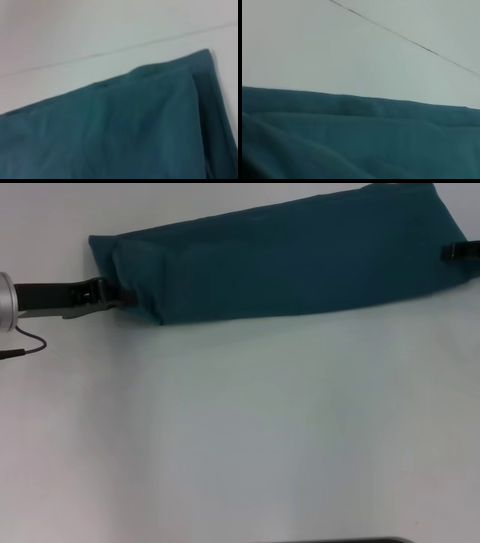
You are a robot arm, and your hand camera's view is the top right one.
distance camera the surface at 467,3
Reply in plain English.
Seen from the camera, the surface at 467,3 lies at a depth of 71.8cm.

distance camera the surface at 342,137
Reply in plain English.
Seen from the camera, the surface at 342,137 lies at a depth of 31.0cm.

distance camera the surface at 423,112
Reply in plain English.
Seen from the camera, the surface at 423,112 lies at a depth of 41.4cm.

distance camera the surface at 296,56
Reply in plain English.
Seen from the camera, the surface at 296,56 lies at a depth of 34.3cm.

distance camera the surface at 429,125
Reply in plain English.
Seen from the camera, the surface at 429,125 lies at a depth of 39.5cm.

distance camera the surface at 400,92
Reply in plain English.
Seen from the camera, the surface at 400,92 lies at a depth of 42.6cm.

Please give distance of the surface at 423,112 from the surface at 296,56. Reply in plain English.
The distance of the surface at 423,112 from the surface at 296,56 is about 12.6cm.

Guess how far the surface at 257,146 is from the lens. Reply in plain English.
The distance between the lens and the surface at 257,146 is 24.9cm.

